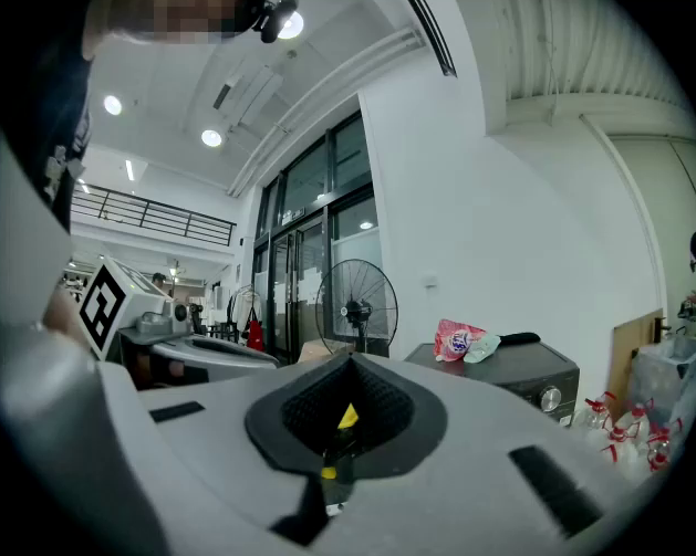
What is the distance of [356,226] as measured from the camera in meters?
2.134

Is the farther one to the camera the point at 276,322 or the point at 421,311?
the point at 276,322

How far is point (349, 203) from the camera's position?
2.230m

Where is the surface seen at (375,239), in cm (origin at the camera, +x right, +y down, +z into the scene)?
(32.3, -45.3, 189.8)

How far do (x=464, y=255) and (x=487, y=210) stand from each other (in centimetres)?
39.0

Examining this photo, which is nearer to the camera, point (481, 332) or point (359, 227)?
point (481, 332)

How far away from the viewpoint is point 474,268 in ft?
3.281

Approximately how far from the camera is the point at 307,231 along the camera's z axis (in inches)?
105.01

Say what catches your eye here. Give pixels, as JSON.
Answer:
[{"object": "washing machine", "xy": [515, 371]}]

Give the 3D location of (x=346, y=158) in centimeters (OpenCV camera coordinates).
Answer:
(-2.4, -199.0, 241.3)

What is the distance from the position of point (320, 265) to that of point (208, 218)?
393.2 cm

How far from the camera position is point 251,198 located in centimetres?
374.6

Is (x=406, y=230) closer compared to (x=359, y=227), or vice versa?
(x=406, y=230)

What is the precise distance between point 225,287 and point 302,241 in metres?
3.059

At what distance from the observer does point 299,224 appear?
270.1cm

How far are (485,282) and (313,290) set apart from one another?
2.065 meters

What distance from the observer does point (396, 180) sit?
143.6cm

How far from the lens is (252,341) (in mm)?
2668
